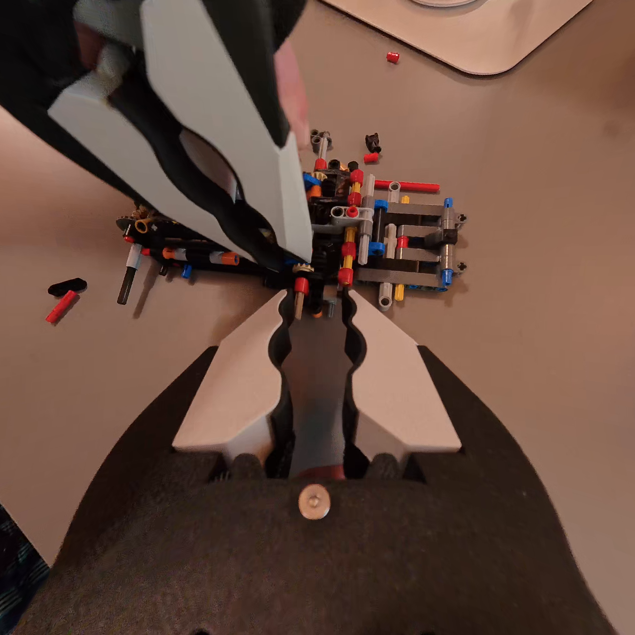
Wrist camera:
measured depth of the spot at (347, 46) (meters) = 0.24
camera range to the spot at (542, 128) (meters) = 0.19
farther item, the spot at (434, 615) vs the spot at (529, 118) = spot at (529, 118)
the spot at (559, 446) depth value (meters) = 0.13
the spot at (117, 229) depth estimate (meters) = 0.20
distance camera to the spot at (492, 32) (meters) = 0.23
